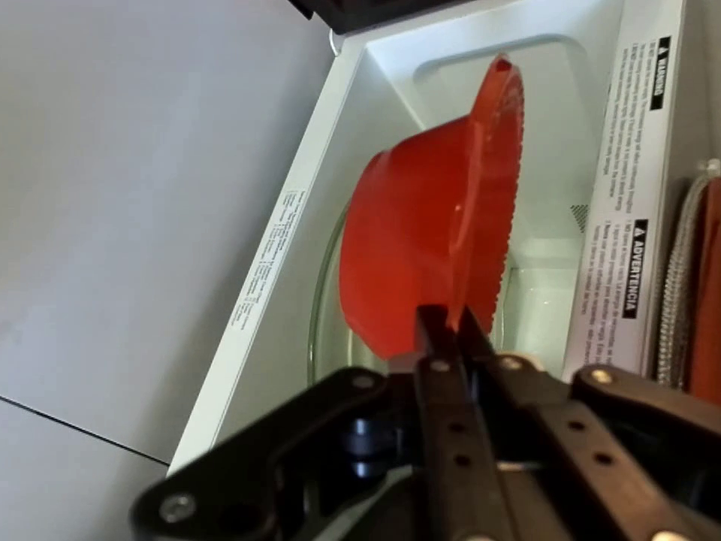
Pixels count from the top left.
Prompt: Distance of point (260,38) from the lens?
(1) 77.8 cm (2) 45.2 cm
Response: 2

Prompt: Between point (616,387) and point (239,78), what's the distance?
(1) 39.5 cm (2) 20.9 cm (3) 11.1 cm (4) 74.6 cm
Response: 1

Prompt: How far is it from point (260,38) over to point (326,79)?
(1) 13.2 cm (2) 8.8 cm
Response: 2

